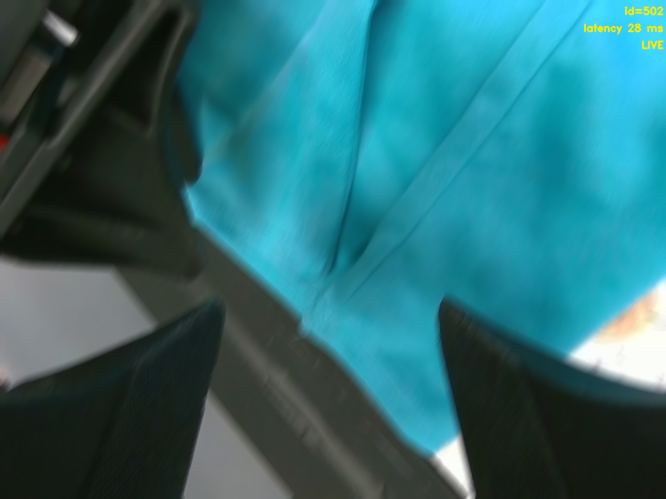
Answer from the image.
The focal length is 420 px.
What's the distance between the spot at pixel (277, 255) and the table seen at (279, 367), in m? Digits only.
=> 0.084
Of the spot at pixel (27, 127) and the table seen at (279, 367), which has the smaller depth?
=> spot at pixel (27, 127)
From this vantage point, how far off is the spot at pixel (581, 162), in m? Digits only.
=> 0.126
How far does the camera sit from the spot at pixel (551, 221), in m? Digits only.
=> 0.137
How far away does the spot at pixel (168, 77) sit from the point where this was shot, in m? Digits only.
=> 0.108
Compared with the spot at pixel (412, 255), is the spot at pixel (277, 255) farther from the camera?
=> yes
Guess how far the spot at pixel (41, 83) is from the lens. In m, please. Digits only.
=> 0.122
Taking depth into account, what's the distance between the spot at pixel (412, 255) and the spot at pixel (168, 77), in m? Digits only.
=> 0.103
